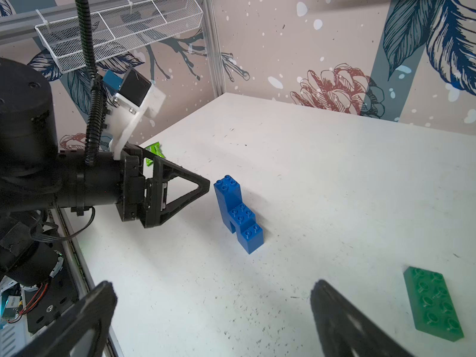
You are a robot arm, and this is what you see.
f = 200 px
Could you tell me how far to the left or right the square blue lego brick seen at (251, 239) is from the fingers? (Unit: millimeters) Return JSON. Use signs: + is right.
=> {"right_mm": 58}
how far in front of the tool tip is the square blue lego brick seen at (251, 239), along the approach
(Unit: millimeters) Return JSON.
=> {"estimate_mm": 178}
